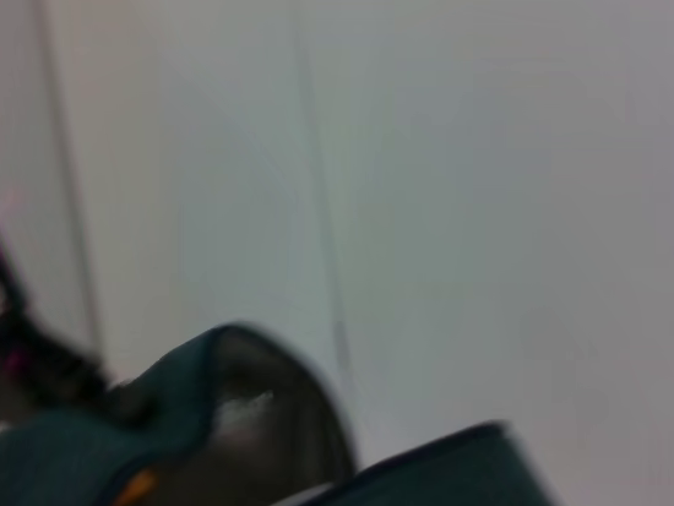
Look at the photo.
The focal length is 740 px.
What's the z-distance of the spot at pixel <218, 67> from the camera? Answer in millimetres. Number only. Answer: 710
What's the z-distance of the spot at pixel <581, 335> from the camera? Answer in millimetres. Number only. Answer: 438
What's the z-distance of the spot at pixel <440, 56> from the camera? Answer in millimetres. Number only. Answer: 480
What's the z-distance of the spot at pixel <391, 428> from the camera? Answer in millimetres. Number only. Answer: 605
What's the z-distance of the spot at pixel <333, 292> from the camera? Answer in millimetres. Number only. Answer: 624
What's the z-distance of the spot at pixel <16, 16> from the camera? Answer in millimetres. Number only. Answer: 1265
